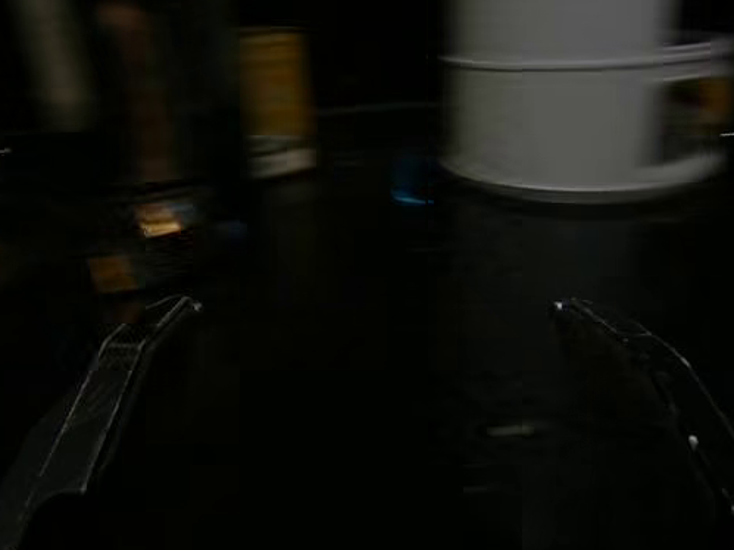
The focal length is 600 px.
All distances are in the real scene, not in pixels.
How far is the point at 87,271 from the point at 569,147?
0.36 metres

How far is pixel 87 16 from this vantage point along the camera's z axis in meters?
0.38

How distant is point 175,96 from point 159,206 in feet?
0.27

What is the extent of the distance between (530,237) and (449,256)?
0.07 metres

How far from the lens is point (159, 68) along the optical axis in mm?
414

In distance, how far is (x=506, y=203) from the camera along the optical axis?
0.49 m

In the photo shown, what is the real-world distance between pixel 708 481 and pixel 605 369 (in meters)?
0.03

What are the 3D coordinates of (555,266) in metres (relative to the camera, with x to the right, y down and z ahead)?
(0.115, -0.005, 0.372)

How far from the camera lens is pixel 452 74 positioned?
50.6cm

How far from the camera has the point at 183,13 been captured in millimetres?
414

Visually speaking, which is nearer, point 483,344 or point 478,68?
point 483,344

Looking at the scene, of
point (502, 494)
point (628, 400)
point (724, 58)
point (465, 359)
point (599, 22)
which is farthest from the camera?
point (724, 58)

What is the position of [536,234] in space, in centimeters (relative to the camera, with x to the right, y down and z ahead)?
(11.7, -2.9, 42.2)

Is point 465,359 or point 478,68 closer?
point 465,359

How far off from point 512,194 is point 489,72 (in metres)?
0.10

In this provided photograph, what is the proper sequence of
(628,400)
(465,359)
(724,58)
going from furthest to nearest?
(724,58) > (465,359) > (628,400)

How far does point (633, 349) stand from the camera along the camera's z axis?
0.300 feet

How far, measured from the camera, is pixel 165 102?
0.43m

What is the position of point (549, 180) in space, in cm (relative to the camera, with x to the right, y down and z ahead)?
(14.3, -7.5, 47.7)

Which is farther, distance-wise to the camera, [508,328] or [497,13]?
[497,13]

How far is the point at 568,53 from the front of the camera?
438mm

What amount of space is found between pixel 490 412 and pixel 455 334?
0.06 meters

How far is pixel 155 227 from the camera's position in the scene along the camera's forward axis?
1.317 ft
